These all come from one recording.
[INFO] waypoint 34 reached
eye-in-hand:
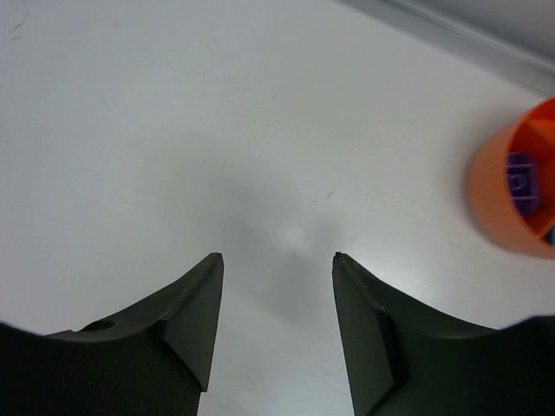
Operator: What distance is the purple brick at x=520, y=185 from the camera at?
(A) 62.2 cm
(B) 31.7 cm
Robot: (B) 31.7 cm
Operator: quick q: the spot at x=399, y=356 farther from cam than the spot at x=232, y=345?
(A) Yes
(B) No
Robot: (B) No
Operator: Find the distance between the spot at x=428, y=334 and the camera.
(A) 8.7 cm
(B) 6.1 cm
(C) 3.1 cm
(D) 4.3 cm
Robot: (B) 6.1 cm
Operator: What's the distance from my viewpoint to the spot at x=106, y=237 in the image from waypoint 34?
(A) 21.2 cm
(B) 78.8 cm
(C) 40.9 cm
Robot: (C) 40.9 cm
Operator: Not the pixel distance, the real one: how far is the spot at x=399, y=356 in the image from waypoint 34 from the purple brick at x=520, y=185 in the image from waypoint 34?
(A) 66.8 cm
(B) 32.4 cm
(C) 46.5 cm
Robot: (B) 32.4 cm
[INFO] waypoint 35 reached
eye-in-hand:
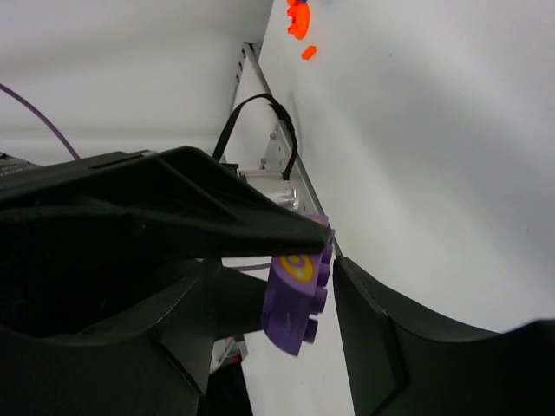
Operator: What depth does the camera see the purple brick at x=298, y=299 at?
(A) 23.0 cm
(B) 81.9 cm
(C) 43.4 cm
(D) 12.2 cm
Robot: (D) 12.2 cm
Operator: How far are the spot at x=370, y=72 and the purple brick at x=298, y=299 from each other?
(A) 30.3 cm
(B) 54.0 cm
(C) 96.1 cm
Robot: (A) 30.3 cm
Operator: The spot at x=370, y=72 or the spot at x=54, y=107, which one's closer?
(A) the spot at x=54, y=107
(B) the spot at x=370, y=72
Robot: (B) the spot at x=370, y=72
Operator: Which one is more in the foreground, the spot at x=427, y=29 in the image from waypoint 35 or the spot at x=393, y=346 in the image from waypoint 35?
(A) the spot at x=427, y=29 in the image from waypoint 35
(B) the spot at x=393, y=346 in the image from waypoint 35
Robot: (B) the spot at x=393, y=346 in the image from waypoint 35
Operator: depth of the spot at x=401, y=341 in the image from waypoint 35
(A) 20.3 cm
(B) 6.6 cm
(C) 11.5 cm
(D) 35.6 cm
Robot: (B) 6.6 cm
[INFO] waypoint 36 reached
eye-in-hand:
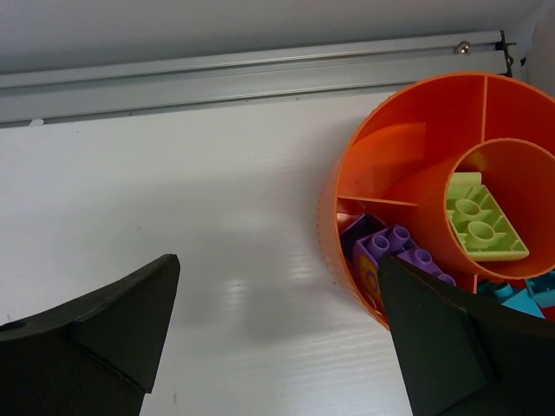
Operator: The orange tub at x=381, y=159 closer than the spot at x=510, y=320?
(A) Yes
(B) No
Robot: (B) No
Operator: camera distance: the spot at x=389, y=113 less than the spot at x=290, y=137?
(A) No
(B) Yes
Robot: (B) Yes
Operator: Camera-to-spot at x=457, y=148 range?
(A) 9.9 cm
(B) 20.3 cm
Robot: (B) 20.3 cm
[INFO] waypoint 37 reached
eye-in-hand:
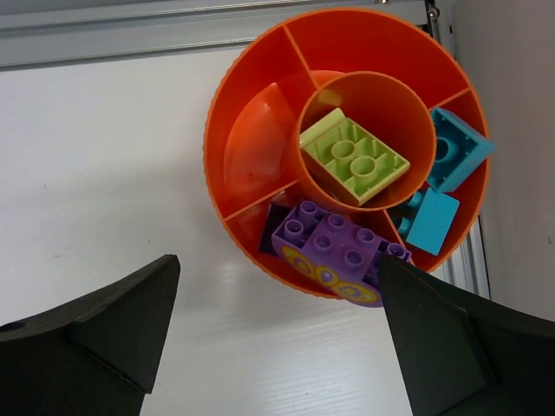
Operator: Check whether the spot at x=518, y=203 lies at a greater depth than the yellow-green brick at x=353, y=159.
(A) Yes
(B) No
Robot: (A) Yes
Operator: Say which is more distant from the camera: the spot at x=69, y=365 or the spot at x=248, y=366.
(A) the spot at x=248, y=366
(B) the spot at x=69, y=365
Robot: (A) the spot at x=248, y=366
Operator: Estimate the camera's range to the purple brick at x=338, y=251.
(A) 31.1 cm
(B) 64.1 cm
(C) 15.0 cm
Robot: (C) 15.0 cm
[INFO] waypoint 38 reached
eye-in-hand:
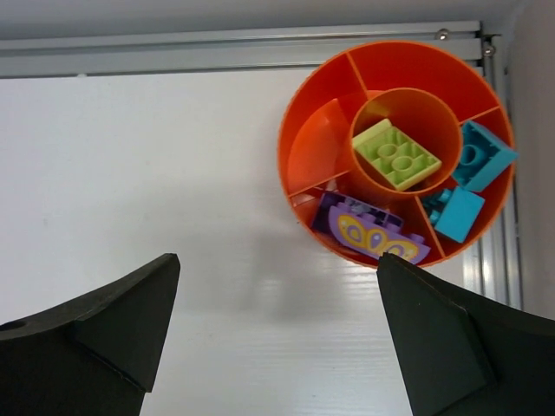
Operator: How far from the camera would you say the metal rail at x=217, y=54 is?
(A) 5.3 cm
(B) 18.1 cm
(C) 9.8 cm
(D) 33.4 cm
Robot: (D) 33.4 cm
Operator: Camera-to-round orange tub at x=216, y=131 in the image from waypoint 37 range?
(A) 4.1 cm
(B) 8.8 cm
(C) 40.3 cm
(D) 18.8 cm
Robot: (D) 18.8 cm
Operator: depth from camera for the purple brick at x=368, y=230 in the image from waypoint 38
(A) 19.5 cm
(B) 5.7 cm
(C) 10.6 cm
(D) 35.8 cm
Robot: (A) 19.5 cm
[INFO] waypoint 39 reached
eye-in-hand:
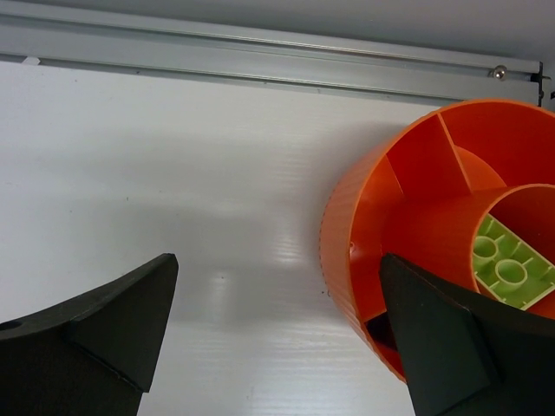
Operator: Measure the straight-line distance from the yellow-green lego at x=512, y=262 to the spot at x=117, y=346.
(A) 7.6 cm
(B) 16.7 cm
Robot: (B) 16.7 cm
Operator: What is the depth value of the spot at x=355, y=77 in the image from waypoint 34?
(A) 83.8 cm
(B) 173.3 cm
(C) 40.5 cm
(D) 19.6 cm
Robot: (C) 40.5 cm
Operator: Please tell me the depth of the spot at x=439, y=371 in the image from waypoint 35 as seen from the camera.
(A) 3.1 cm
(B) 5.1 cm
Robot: (B) 5.1 cm
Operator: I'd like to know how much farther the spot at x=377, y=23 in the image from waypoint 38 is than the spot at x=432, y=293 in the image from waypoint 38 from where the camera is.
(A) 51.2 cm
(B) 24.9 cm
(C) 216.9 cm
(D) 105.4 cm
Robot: (B) 24.9 cm
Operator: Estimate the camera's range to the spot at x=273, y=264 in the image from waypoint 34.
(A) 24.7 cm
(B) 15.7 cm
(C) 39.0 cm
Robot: (C) 39.0 cm
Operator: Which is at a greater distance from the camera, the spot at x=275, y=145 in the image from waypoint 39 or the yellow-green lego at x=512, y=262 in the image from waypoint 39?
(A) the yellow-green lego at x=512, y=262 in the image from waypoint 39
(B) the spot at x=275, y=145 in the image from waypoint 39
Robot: (B) the spot at x=275, y=145 in the image from waypoint 39
